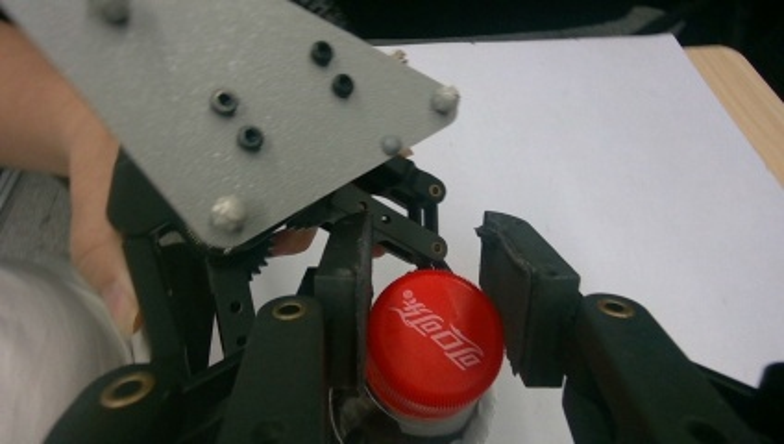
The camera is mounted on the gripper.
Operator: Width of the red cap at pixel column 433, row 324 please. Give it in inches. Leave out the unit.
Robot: 1.2
